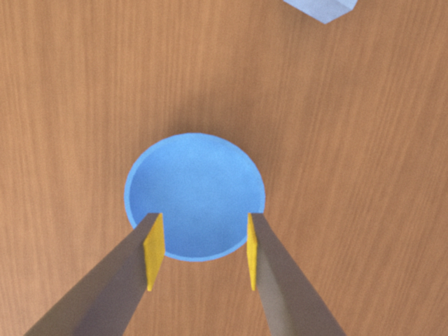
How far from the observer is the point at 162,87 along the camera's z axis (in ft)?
0.536

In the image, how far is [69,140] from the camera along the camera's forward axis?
171mm

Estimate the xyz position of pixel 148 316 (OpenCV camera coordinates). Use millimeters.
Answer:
(-63, 123, 218)

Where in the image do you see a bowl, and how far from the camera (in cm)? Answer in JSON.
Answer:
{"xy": [196, 194], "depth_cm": 18.2}

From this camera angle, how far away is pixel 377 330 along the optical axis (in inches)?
9.27

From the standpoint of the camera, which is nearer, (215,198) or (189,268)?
(215,198)

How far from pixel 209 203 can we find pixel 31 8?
15.5cm

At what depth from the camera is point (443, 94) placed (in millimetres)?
173

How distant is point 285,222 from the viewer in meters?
0.197

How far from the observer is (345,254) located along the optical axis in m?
0.208

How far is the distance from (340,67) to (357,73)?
1.2 centimetres

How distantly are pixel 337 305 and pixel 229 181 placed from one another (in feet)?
0.490

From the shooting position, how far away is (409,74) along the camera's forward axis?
168mm

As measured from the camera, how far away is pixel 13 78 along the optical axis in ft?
0.518

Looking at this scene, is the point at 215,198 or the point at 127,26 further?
the point at 215,198

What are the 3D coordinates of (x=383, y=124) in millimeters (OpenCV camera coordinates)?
(108, -30, 177)

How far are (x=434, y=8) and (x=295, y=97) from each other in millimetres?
95

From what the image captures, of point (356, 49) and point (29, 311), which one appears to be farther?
point (29, 311)
